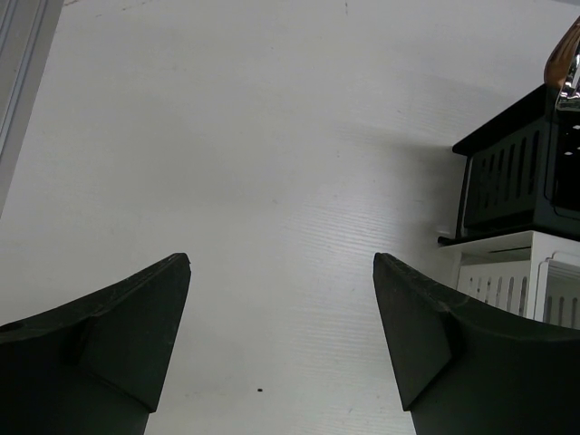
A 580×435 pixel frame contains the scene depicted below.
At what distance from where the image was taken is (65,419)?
73 mm

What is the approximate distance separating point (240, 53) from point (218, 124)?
8.2 cm

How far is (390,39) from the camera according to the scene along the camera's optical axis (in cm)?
39.0

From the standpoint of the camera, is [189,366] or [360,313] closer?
[189,366]

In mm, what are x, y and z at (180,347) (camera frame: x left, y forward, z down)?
(102, 320, 113)

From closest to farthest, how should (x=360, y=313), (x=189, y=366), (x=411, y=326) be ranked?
1. (x=411, y=326)
2. (x=189, y=366)
3. (x=360, y=313)

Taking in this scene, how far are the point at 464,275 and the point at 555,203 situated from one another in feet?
0.361

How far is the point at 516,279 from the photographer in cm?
25.2

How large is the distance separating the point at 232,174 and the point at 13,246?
211 millimetres

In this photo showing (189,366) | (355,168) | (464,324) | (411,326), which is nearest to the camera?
(464,324)

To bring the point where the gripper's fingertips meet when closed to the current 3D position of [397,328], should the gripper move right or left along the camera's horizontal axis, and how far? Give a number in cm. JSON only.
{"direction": "right", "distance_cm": 4.1}

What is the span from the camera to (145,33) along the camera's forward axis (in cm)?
36.5

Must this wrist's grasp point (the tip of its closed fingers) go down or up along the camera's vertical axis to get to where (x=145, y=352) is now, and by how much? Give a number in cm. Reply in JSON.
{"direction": "down", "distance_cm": 2.3}

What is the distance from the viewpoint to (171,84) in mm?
359

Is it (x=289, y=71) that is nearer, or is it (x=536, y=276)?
(x=536, y=276)

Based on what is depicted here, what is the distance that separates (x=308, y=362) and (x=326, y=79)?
28.7 centimetres

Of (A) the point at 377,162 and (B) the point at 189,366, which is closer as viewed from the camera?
(B) the point at 189,366

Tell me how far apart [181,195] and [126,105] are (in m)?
0.108

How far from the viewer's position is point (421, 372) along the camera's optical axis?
9.5 cm

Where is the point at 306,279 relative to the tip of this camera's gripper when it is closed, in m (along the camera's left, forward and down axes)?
(-0.019, 0.191, 0.038)

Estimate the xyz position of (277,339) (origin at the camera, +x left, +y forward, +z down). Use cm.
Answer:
(1.4, 32.9, 10.9)

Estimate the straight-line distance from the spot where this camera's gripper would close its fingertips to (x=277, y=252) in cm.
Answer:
19.3

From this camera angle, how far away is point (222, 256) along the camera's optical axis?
337 mm

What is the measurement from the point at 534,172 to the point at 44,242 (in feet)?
1.358

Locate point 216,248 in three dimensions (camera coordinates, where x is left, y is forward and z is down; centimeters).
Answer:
(7.3, 33.7, 2.5)

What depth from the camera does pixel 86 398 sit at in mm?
77

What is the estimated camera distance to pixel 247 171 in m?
0.352
